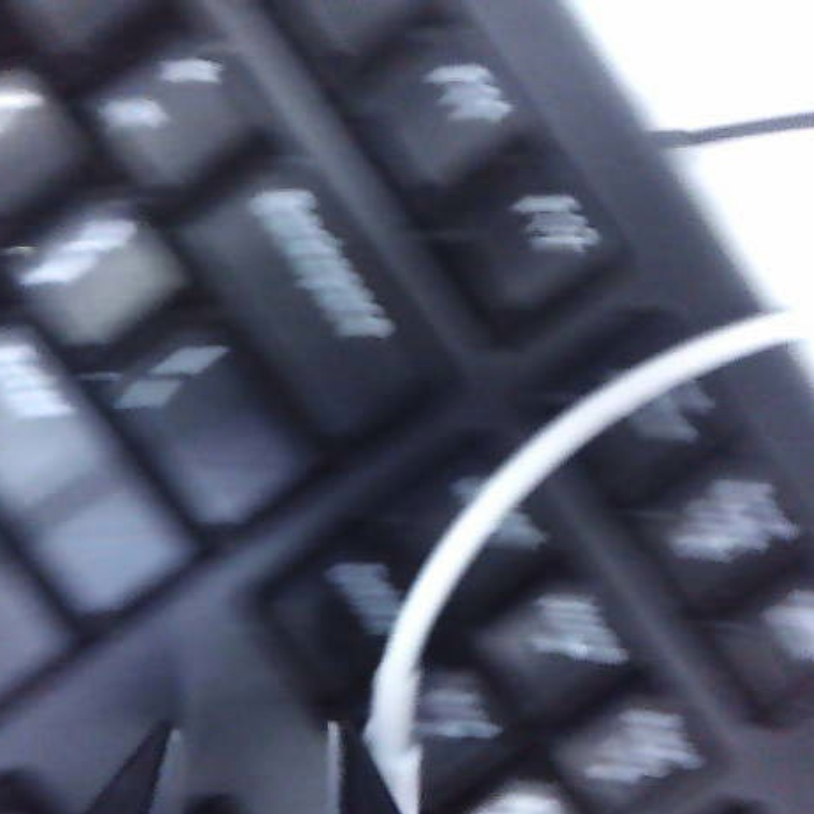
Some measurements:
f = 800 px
tool-frame move to the black keyboard at 166,307 (centimeters; count right and up and forward as positive):
[-1.2, +4.1, +3.0]
